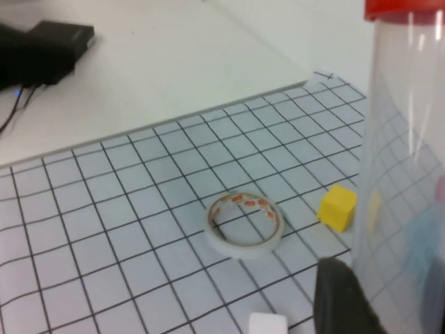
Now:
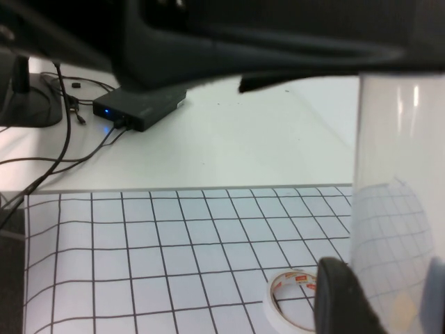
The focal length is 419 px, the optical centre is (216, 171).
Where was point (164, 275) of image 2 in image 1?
[103, 230]
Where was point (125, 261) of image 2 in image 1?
[60, 227]
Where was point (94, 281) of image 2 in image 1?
[32, 256]
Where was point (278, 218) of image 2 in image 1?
[209, 144]
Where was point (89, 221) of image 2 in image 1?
[14, 197]
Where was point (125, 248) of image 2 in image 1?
[58, 214]
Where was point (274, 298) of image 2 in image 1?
[214, 224]
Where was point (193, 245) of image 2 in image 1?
[128, 194]
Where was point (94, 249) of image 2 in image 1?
[25, 224]
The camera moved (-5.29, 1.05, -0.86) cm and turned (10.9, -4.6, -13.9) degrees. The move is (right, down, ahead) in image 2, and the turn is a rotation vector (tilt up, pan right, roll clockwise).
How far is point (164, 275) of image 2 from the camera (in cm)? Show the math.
Match in image 1: (103, 230)
Lens distortion: small
Corrected for the turn = (103, 230) rotated by (-10.9, 4.6, 13.9) degrees = (114, 286)
Shift in x = 114 - 164 = -50 px
Pixels from centre = 114 - 216 = -102 px
Depth = (focal length · move right - pixels from centre · move ahead) / shift = (419 · (-5.29) - (-102) · (-0.86)) / (-50) = (-2216.51 - 87.72) / (-50) = -2304.23 / (-50) = 46.1 cm
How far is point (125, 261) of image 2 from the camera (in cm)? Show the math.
Match in image 1: (60, 227)
Lens distortion: small
Corrected for the turn = (60, 227) rotated by (-10.9, 4.6, 13.9) degrees = (74, 271)
Shift in x = 74 - 125 = -51 px
Pixels from centre = 74 - 216 = -142 px
Depth = (focal length · move right - pixels from centre · move ahead) / shift = (419 · (-5.29) - (-142) · (-0.86)) / (-51) = (-2216.51 - 122.12) / (-51) = -2338.63 / (-51) = 45.9 cm
